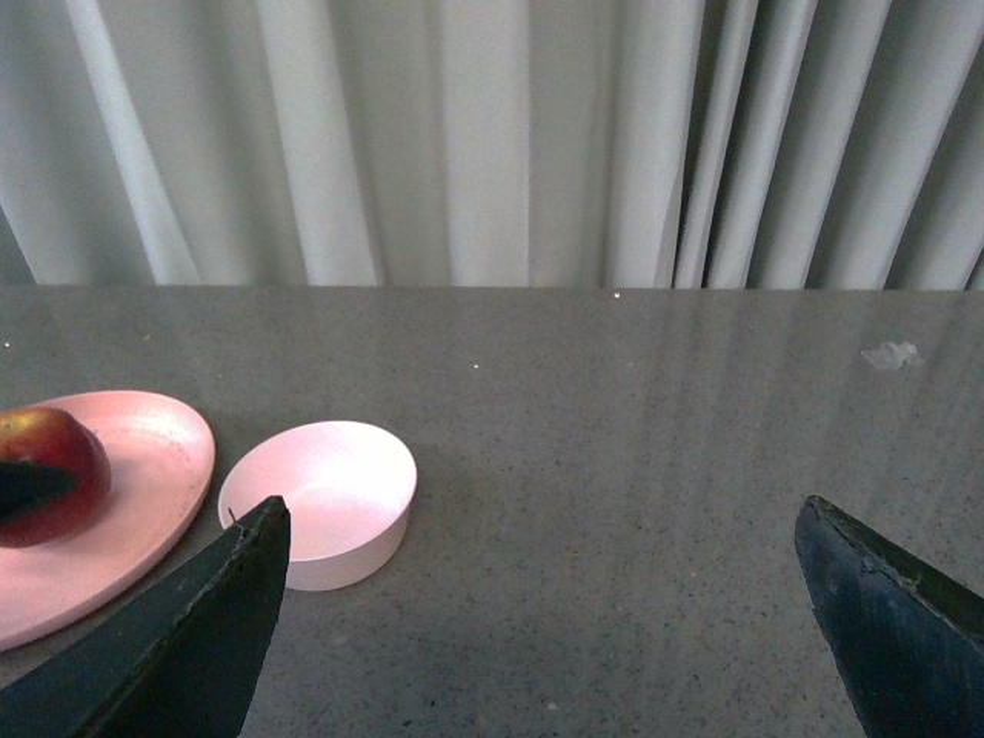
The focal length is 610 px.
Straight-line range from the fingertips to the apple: 40.6 cm.
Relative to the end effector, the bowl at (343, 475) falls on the left.
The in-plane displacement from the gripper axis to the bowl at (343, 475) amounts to 11.6 cm left and 21.2 cm down.
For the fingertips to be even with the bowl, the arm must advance 26.8 cm.
